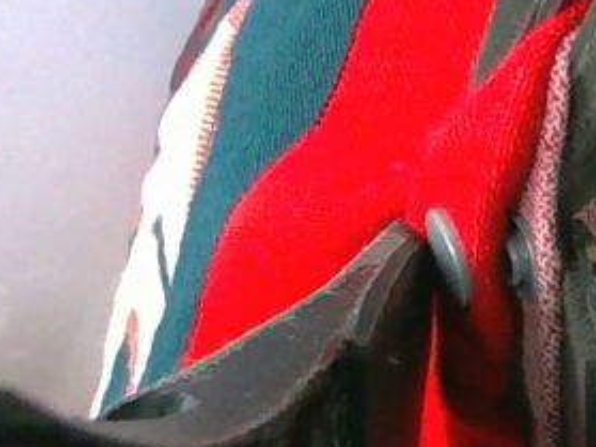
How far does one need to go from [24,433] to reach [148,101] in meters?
0.688

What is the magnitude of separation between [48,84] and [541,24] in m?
0.608

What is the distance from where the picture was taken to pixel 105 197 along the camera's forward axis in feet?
2.328

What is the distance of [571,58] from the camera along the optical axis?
0.108m

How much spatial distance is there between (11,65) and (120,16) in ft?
0.264

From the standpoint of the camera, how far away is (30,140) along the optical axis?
68.1 cm

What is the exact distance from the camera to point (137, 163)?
0.717 metres

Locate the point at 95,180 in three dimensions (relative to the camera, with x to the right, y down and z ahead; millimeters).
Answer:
(-136, -32, 704)

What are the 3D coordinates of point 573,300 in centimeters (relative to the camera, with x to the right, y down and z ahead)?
(3.1, 0.9, 10.3)

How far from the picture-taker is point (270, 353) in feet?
0.309

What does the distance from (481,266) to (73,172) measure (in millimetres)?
605

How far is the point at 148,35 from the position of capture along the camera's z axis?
27.96 inches

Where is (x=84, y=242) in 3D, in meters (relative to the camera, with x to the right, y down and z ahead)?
(-0.142, 0.011, 0.706)

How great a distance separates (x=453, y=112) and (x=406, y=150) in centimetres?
2.7

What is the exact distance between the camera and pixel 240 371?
89 millimetres

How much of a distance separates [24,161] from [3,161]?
0.013 metres

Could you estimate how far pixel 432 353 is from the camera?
134mm

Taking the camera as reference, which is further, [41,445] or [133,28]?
[133,28]

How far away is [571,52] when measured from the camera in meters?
0.108
